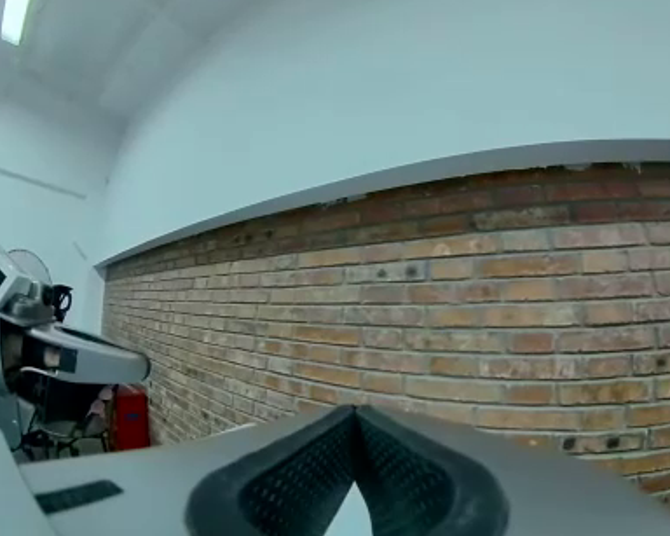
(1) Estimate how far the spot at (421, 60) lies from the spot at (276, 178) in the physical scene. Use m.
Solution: roughly 0.541 metres
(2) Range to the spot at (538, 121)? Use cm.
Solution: roughly 41.9 centimetres
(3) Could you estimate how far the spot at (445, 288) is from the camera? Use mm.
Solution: roughly 605 millimetres
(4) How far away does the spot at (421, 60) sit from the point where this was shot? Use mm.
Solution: roughly 594 millimetres
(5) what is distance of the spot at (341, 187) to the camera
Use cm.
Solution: roughly 70.1 centimetres
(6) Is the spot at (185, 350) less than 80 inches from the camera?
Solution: yes
